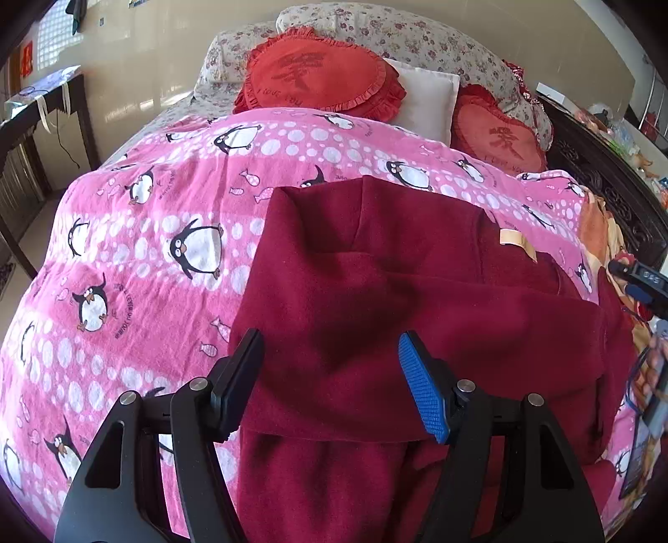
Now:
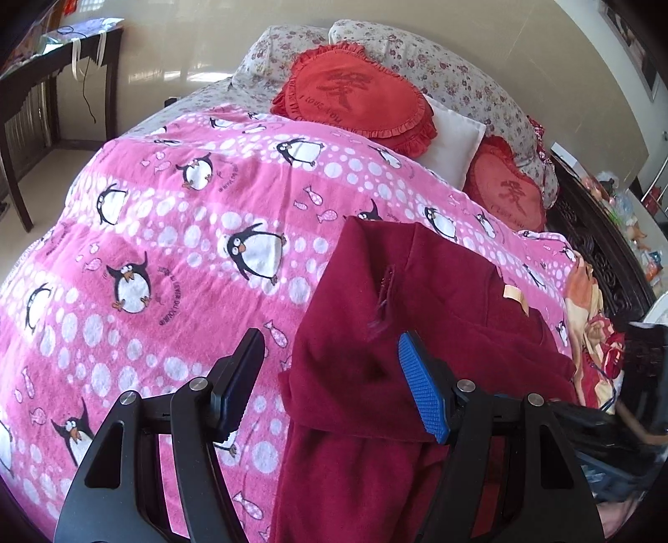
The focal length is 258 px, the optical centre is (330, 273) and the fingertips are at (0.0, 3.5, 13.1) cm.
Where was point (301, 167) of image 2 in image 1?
[237, 153]
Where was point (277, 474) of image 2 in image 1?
[236, 482]
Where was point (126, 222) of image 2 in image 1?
[89, 250]
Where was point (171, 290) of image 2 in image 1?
[125, 303]
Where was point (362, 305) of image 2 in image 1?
[294, 282]
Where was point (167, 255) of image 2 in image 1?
[120, 272]
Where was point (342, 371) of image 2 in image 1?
[288, 364]
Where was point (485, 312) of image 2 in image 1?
[478, 266]
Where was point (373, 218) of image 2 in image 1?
[314, 183]
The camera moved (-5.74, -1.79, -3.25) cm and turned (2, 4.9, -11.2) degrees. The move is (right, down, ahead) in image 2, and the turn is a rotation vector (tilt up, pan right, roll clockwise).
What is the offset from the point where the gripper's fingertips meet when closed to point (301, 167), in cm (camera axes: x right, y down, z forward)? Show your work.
In image 1: (237, 153)
Lens distortion: too large to triangulate
Depth by eye ≈ 25.6 cm
Right of the camera ≈ -3.0 cm
Down from the camera ≈ -11.2 cm
Offset = (right, down, depth) - fingertips = (-3.0, -11.2, 25.6) - (0.0, 3.5, 13.1) = (-3.0, -14.7, 12.5) cm
Would closing now pinch that exact spot? no
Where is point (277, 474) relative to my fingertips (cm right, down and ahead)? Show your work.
In image 1: (236, 482)
Lens distortion: too large to triangulate
Depth by eye ≈ 13.8 cm
Right of the camera ≈ -3.7 cm
Down from the camera ≈ 14.2 cm
Offset = (right, down, depth) - fingertips = (-3.7, 14.2, 13.8) - (0.0, 3.5, 13.1) = (-3.7, 10.7, 0.7) cm
Would closing now pinch that exact spot? no
